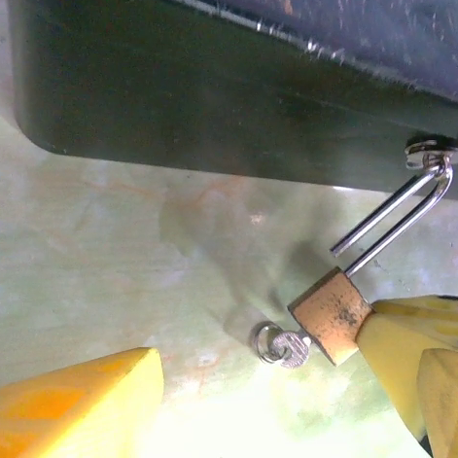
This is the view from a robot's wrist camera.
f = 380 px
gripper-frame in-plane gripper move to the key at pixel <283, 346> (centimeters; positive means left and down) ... (0.2, 4.2)
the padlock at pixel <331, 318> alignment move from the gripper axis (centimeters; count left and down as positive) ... (-1.5, 2.8)
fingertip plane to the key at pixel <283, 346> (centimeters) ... 3.9
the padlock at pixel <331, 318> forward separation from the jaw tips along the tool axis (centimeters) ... 3.9
